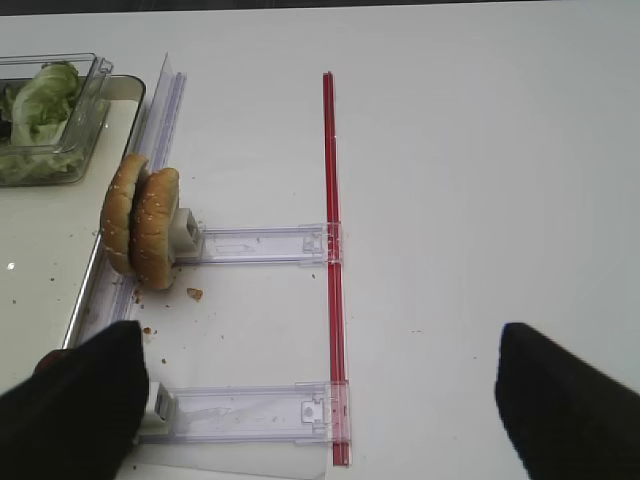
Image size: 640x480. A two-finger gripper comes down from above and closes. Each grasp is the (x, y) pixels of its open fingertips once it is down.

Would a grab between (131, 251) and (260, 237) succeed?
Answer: No

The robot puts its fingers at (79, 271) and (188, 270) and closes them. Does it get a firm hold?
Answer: No

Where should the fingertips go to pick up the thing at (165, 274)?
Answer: [[93, 216], [195, 214]]

